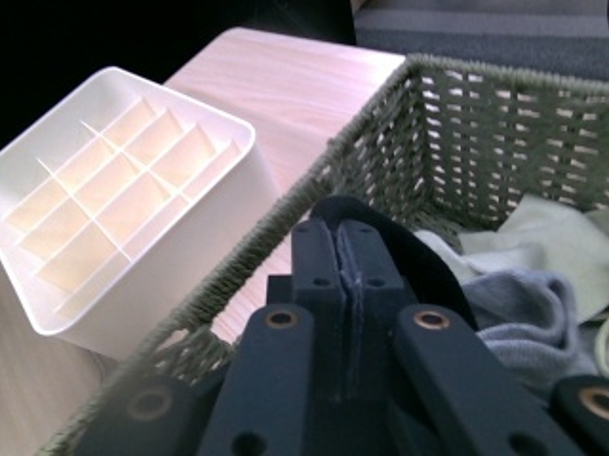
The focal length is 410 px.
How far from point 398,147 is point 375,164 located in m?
0.022

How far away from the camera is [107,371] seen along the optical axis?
309mm

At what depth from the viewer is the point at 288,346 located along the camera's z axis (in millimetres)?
64

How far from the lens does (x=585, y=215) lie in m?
0.213

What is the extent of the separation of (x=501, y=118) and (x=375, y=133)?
0.062 m

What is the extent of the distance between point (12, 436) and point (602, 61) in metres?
1.490

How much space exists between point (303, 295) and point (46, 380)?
1.114ft

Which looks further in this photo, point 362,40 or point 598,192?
point 362,40

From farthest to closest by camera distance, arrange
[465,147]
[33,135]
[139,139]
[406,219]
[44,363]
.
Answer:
1. [33,135]
2. [139,139]
3. [44,363]
4. [406,219]
5. [465,147]

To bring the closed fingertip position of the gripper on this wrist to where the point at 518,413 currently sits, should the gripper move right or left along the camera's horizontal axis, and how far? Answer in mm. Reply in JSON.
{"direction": "right", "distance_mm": 21}

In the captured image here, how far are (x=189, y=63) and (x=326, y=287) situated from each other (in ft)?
1.864

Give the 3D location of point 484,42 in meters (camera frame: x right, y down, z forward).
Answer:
(0.596, -0.616, 1.379)

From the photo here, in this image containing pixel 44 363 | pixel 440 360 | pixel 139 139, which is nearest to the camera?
pixel 440 360

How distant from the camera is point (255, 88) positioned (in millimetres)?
474

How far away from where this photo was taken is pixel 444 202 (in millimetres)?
289

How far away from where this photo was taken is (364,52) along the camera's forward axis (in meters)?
0.445

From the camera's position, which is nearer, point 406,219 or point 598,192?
point 598,192

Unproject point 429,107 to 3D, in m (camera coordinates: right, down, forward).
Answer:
(0.070, -0.068, 0.234)

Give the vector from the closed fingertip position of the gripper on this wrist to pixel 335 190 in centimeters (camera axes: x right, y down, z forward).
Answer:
(1.0, -2.7, 9.7)

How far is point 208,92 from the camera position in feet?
1.655

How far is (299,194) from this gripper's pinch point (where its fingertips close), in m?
0.083

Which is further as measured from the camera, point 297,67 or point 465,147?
point 297,67

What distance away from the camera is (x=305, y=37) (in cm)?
144.9

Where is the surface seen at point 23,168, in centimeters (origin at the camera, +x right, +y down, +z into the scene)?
(-30.6, -6.5, 43.8)

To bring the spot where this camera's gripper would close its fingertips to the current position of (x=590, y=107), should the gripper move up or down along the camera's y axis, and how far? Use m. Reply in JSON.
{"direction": "up", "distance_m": 0.058}

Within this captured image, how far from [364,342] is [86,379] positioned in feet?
1.012

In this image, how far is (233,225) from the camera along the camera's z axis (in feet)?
1.008
